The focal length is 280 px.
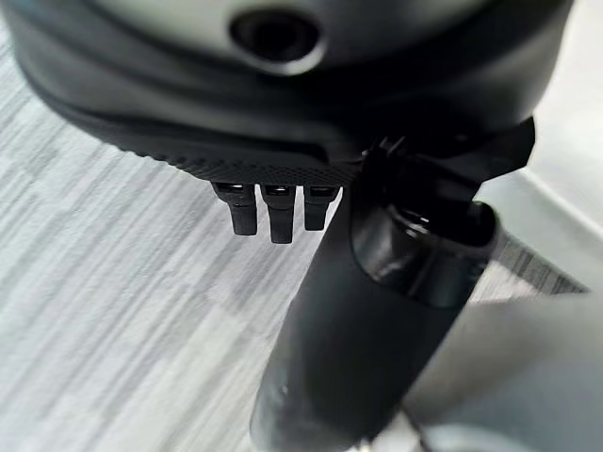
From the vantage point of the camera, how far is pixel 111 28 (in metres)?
0.04

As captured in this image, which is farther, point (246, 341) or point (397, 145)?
point (246, 341)

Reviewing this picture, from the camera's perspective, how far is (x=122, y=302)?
54.2 cm

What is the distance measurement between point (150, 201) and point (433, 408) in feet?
1.96

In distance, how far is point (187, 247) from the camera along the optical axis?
0.56m

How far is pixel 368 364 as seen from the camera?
7.4 centimetres

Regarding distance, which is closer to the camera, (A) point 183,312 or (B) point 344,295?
(B) point 344,295

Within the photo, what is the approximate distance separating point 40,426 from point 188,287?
367 millimetres

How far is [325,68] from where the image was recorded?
5.0cm

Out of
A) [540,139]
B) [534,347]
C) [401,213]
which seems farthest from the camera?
[540,139]

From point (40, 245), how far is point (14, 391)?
275 mm

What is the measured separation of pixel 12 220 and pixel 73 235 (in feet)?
0.42

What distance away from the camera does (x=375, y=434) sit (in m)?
0.09

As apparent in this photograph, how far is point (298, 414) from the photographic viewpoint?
0.09m

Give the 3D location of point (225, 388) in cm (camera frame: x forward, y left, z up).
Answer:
(53.4, 16.7, -28.3)

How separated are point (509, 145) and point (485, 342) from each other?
11.7 cm

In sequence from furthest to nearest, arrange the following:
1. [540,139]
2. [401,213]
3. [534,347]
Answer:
[540,139] → [534,347] → [401,213]

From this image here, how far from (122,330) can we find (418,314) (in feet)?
2.07

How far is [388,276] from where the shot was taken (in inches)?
2.58

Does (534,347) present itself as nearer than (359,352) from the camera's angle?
No

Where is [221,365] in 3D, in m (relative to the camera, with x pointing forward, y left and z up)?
(0.538, 0.176, -0.242)

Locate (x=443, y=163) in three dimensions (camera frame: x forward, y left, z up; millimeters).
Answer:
(66, -29, 17)

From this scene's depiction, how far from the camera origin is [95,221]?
1.823 ft
